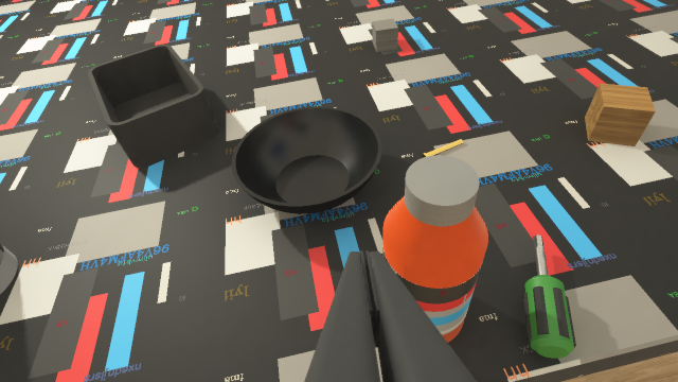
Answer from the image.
The spot at column 6, row 176 is at a depth of 0.375 metres.
Relative to the camera, the screwdriver at column 548, row 311 sits at a depth of 0.215 metres.
From the lens, the bottle at column 438, row 239 is about 0.166 metres away.
Of the spot at column 504, row 11 and the block at column 619, row 114, the one farther from the camera is the spot at column 504, row 11.
A string stretched from the spot at column 6, row 176 to the spot at column 141, row 65 would measure 0.171 metres.
The photo places the tray at column 148, row 91 at a depth of 0.454 metres.
Looking through the camera, the bowl at column 307, row 159 is about 0.347 metres away.
